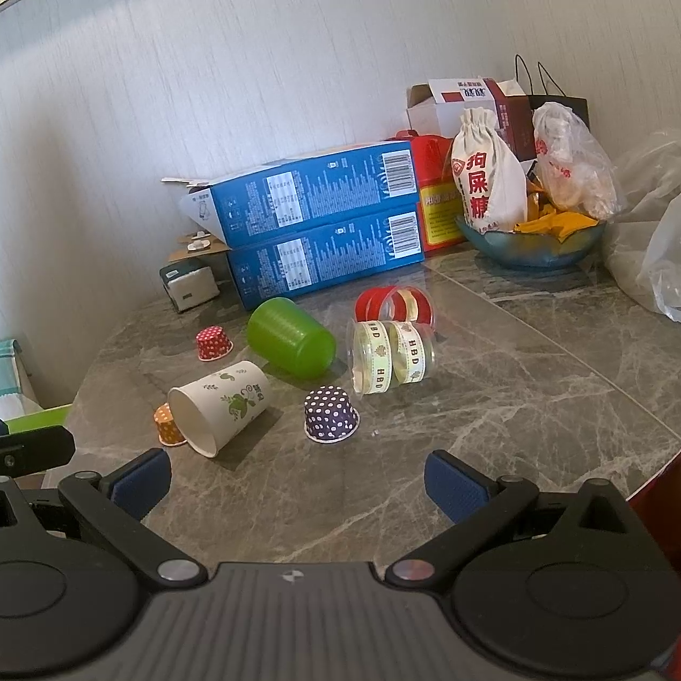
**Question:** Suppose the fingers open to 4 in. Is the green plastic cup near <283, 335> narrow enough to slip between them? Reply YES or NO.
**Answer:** YES

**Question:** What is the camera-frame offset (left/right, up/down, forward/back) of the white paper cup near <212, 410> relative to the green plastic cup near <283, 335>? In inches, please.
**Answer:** left by 2.3 / down by 2.6 / back by 3.1

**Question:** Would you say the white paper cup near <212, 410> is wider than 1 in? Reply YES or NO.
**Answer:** YES

